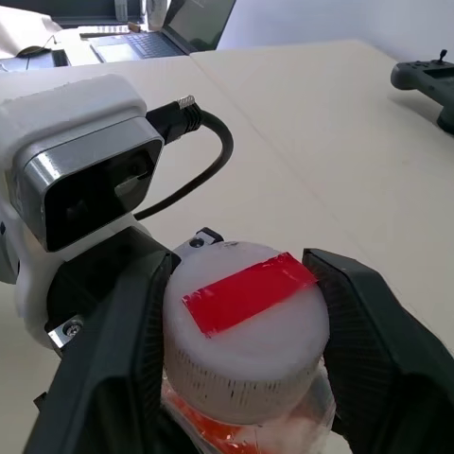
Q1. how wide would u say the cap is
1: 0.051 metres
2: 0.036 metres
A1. 2

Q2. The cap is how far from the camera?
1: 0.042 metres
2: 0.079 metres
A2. 2

